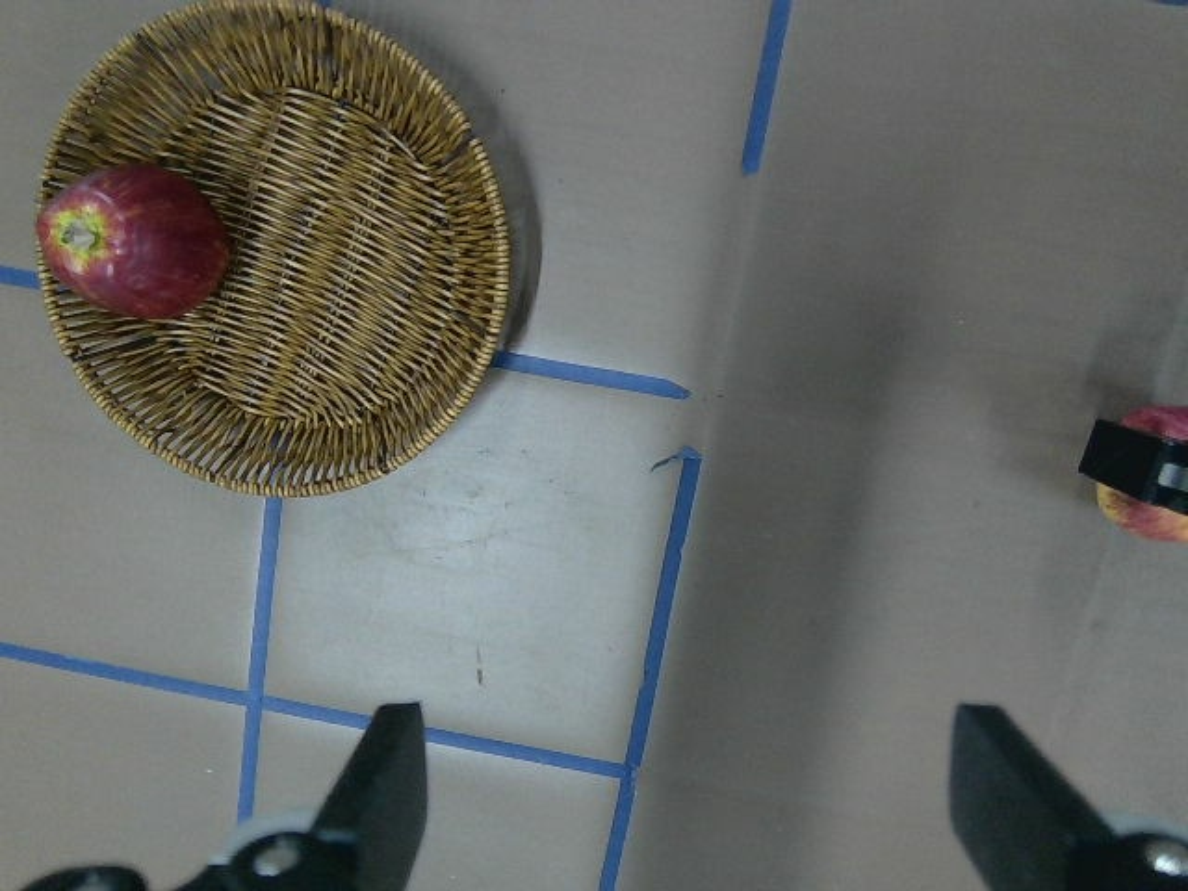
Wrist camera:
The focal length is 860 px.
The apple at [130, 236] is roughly 8 centimeters across.
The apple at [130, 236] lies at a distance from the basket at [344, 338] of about 12 centimeters.
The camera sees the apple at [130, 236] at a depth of 40 centimeters.
